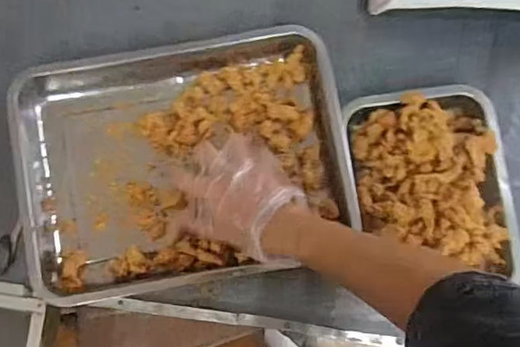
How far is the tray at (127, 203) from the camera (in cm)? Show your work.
Edges: (18, 193), (345, 136)
Real size ≈ 41.2 cm
Apparent size = sqrt((345 - 18)^2 + (193 - 136)^2) = 332 px
Focal length ≈ 520 px
Distance from the camera = focal length * real size / apparent size = 520 * 41.2 / 332 = 64.5 cm
